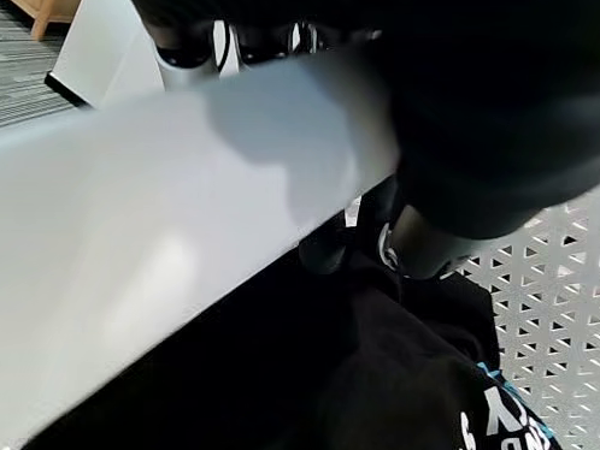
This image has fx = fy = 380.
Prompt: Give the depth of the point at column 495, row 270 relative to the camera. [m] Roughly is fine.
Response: Around 0.22 metres.

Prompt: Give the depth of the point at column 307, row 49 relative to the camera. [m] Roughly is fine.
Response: Around 0.09 metres.

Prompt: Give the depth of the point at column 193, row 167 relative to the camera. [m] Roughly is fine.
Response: Around 0.06 metres.

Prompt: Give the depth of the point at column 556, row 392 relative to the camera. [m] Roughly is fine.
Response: Around 0.24 metres.

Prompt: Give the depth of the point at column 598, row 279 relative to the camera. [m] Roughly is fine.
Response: Around 0.20 metres.

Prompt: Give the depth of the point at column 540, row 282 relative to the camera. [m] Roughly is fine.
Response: Around 0.21 metres.

